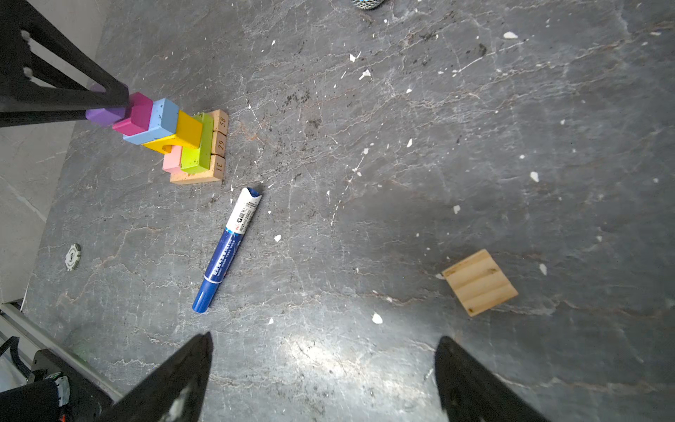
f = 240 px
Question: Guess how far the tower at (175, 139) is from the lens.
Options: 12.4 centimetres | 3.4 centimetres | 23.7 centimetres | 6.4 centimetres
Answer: 23.7 centimetres

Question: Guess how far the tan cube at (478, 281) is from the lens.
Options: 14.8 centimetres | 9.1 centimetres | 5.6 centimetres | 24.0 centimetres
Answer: 14.8 centimetres

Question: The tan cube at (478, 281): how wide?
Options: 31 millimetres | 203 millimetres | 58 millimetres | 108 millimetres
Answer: 31 millimetres

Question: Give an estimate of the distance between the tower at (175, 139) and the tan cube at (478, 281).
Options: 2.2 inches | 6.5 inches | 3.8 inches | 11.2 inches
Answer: 11.2 inches

